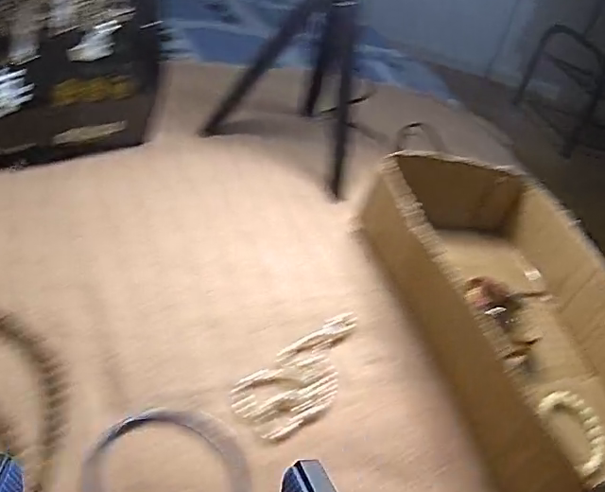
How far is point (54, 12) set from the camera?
0.34 meters

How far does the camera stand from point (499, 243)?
49.4cm

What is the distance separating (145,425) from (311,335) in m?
0.12

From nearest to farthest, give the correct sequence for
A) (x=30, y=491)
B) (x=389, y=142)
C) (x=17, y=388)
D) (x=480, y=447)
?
(x=30, y=491), (x=17, y=388), (x=480, y=447), (x=389, y=142)

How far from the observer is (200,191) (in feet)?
1.36

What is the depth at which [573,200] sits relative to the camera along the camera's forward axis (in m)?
1.62

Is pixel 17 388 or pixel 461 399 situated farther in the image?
pixel 461 399

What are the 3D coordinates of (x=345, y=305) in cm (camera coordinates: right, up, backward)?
(2.8, -3.7, -37.1)

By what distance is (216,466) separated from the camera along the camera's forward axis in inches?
9.95

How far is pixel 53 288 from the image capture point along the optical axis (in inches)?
11.77

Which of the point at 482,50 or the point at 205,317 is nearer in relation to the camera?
the point at 205,317

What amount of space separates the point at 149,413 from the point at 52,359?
57 mm

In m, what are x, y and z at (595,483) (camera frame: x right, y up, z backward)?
(0.149, -0.105, -0.242)

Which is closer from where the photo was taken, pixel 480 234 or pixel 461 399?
pixel 461 399

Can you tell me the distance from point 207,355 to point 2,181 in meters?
0.19

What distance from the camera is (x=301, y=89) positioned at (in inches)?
24.40

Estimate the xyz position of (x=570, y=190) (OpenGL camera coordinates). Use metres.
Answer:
(0.840, 0.188, -1.671)

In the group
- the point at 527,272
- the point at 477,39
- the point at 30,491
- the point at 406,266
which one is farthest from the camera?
the point at 477,39

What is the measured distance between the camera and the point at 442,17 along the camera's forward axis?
2.04 m

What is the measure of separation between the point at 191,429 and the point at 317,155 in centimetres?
30.8

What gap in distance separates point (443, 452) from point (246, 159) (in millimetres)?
274

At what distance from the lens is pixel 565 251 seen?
44.9 cm

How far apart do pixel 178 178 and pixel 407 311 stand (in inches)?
7.36
